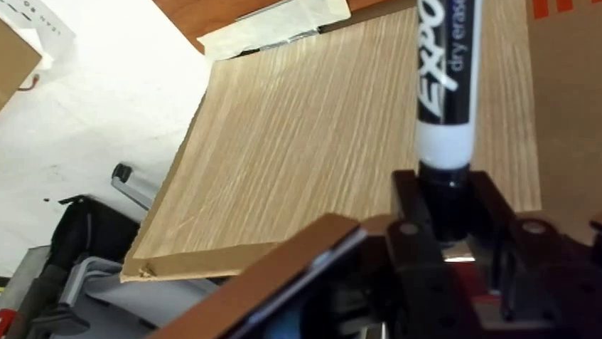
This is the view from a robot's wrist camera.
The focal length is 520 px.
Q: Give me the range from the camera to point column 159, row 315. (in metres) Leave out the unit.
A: 1.826
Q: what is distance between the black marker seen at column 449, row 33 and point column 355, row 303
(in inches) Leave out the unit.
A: 2.8
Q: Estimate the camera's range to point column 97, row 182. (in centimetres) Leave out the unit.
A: 214.5
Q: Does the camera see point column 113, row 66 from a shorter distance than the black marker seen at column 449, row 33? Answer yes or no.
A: No.
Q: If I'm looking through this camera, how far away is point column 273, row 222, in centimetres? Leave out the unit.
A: 25.6
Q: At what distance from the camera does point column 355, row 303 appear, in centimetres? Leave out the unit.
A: 12.3
